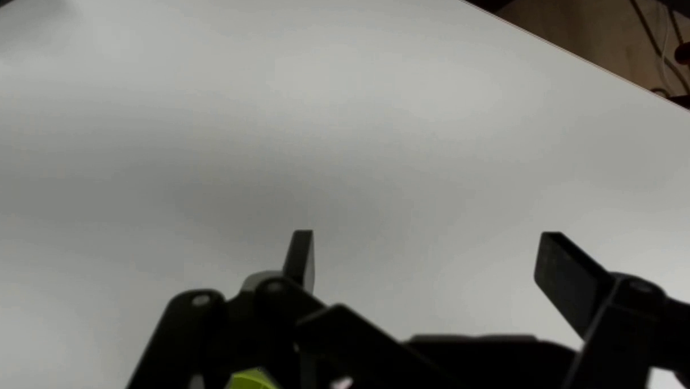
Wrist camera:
depth to pixel <373, 33> ... 372 millimetres
nearest pick (pixel <310, 298>, pixel <164, 149>) ... pixel <310, 298>
closer one (pixel <649, 26>, pixel <333, 58>) ... pixel <333, 58>
range to pixel <294, 133> ... 381 millimetres
pixel <528, 232> distance to camera ... 413 millimetres
Euclidean pixel <164, 149>–pixel <528, 232> ... 355 millimetres
